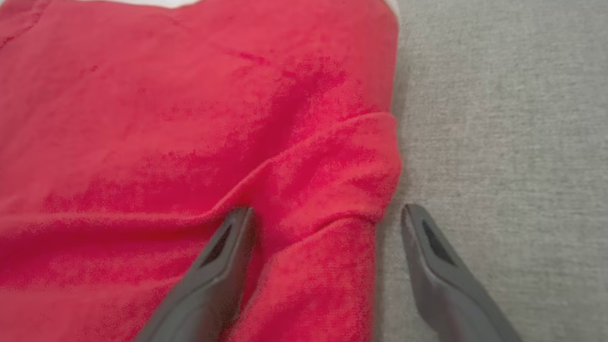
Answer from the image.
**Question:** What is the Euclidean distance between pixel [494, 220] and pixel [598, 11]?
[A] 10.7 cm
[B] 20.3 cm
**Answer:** A

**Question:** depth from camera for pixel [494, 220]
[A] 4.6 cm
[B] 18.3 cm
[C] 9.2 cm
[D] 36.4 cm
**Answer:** C

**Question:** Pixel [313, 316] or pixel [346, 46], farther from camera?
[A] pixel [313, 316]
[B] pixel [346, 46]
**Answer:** B

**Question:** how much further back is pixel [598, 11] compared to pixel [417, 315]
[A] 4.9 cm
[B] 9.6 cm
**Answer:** A

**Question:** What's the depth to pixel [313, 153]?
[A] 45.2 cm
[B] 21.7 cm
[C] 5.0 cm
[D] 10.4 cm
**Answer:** D

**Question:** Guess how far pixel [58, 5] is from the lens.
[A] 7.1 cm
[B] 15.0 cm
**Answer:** B

